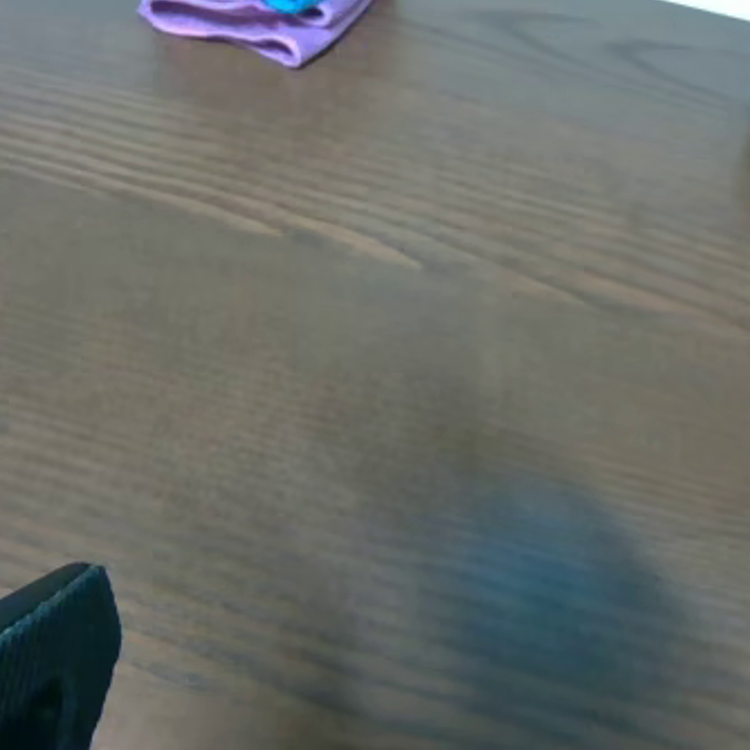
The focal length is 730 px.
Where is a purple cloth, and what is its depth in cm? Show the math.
Pixel: (194, 7)
Opposite edges: (149, 20), (362, 12)
Span in pixels = √((362 − 149)² + (20 − 12)²) = 213 px
Real span ≈ 12.4 cm
Distance = focal length × real span ÷ span in pixels = 730 × 12.4 ÷ 213 = 42.5 cm
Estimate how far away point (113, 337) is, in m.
0.270
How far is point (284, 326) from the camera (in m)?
0.286
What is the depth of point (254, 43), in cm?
41.2
